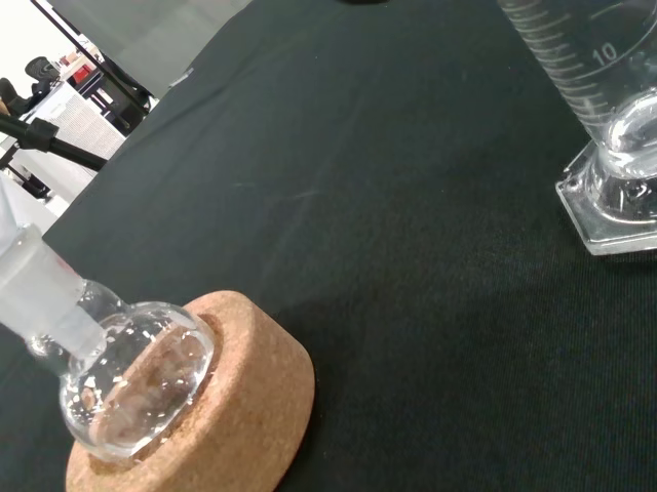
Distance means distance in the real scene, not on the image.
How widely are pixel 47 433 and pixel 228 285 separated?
0.12 meters

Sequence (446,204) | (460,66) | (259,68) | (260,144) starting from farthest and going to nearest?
1. (259,68)
2. (260,144)
3. (460,66)
4. (446,204)

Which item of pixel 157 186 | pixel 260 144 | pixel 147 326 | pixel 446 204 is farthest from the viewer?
pixel 157 186

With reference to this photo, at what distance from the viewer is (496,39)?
0.29 metres

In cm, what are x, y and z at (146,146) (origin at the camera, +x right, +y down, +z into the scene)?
(-19.7, -10.8, 67.0)

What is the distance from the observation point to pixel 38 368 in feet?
1.26

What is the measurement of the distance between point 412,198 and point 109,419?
0.13 meters

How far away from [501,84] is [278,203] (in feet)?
0.41

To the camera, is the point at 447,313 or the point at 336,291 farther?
the point at 336,291

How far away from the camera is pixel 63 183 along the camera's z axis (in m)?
2.74

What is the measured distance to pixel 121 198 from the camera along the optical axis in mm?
570

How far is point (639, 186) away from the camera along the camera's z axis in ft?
0.50

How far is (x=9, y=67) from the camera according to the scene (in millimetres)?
4208

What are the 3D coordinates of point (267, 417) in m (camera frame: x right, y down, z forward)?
(-0.018, 0.048, 0.176)

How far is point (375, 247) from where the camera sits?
0.23m

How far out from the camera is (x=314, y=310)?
229 mm

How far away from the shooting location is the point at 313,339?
21.7cm

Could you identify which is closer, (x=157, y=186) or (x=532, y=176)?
(x=532, y=176)

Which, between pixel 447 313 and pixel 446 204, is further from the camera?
pixel 446 204

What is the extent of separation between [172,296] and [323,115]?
5.40 inches

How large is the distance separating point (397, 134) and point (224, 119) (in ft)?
0.90

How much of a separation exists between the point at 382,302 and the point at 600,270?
0.232 ft

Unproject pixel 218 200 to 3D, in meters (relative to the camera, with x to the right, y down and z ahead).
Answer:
(-0.070, -0.029, 0.388)
